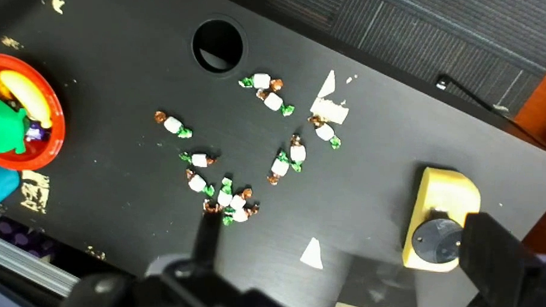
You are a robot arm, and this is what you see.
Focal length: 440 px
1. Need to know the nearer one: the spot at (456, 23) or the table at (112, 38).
The table at (112, 38).
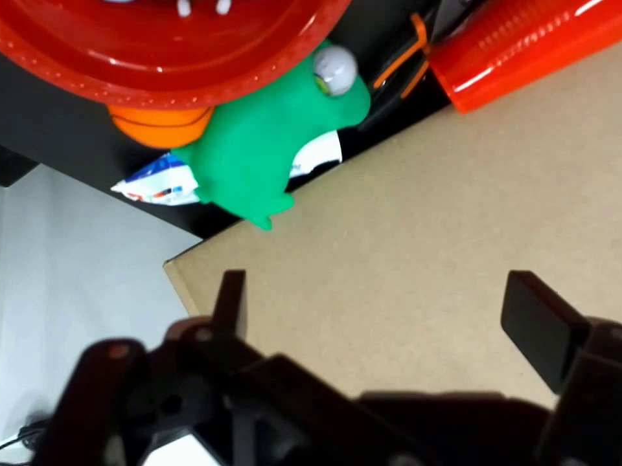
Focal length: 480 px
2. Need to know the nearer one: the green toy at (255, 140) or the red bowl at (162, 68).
The red bowl.
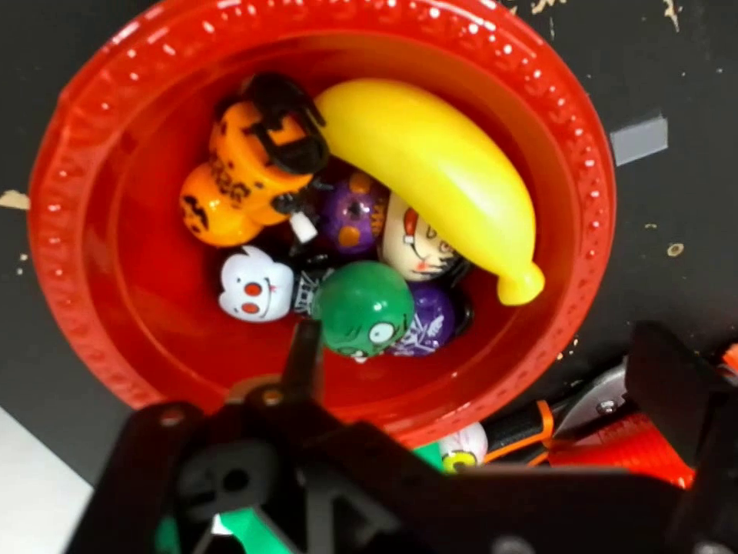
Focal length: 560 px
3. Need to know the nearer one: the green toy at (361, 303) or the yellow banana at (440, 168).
The yellow banana.
